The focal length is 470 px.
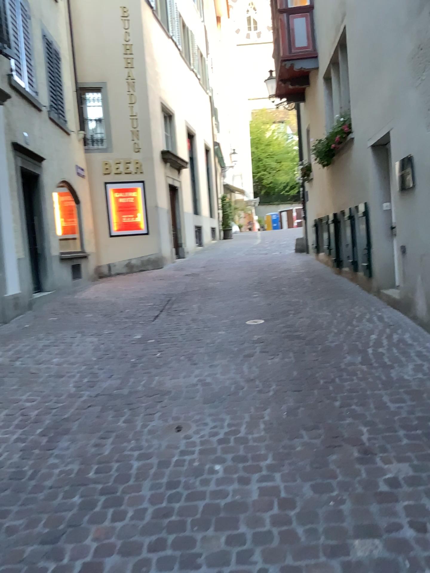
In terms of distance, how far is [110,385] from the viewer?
3.81 metres

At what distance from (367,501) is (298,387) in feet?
4.57

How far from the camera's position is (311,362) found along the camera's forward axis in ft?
12.8

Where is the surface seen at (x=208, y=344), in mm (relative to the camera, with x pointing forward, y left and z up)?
(4746, 57, -645)

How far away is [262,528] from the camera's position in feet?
6.32

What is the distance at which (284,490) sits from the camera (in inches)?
85.4

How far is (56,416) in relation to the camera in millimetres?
3277

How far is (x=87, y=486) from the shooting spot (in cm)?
239

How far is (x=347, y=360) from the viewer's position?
12.7 ft

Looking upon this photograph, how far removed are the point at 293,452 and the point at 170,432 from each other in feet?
2.59

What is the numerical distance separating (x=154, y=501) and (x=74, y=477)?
55 cm

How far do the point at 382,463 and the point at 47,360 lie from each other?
10.6 feet

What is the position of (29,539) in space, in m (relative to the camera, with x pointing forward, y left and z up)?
(2.04, 0.79, -1.11)

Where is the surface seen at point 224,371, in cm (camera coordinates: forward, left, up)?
(393, -8, -76)

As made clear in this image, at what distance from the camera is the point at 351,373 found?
356 centimetres

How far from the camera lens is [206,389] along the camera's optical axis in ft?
11.7

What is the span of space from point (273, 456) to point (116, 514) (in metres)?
0.83
